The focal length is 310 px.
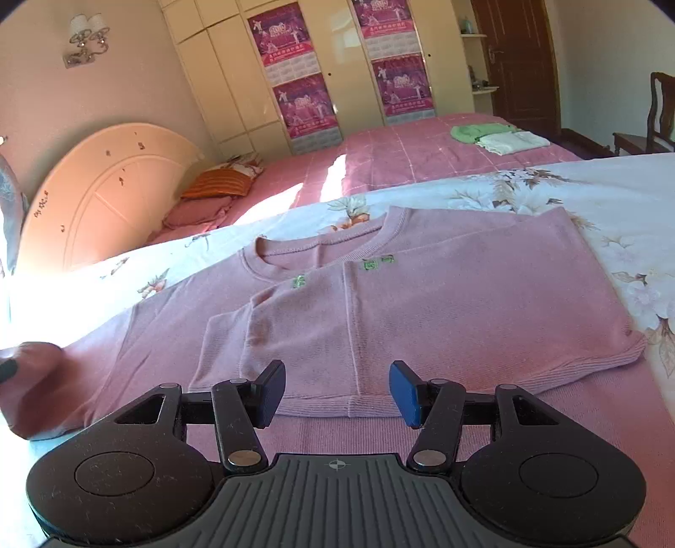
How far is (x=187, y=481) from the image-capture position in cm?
4.7

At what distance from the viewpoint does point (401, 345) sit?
0.723 feet

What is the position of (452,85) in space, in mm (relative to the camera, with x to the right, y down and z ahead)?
(868, -1566, 1898)

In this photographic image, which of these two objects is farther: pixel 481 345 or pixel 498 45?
pixel 498 45

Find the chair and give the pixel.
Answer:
[662,113]

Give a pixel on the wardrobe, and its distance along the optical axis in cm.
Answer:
[228, 80], 188.0 cm

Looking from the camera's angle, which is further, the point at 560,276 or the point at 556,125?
the point at 556,125

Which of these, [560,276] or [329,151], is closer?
[560,276]

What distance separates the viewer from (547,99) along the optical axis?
7.055ft

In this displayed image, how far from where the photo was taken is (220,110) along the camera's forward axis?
2032 mm

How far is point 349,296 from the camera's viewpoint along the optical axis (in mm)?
271

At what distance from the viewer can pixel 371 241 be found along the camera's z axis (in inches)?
12.89

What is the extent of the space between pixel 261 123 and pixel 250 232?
214.2 centimetres

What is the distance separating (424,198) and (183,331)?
0.320m

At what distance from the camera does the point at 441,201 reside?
1.168 feet

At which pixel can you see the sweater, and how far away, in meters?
[422,304], 0.243 meters

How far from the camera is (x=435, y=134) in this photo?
4.475 ft

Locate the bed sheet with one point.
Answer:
[611,194]

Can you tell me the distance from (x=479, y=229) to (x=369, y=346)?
17.2 centimetres

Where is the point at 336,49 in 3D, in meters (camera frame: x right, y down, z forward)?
(-0.011, -1.729, 1.765)

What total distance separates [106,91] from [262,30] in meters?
1.198
